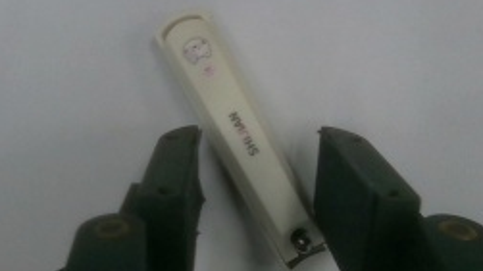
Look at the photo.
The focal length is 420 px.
gripper opening for the white slim nail clipper at 197,52 - 1.4 centimetres
the white slim nail clipper at 197,52 actual length - 7.1 centimetres
the white slim nail clipper at 197,52 camera depth - 11.1 centimetres
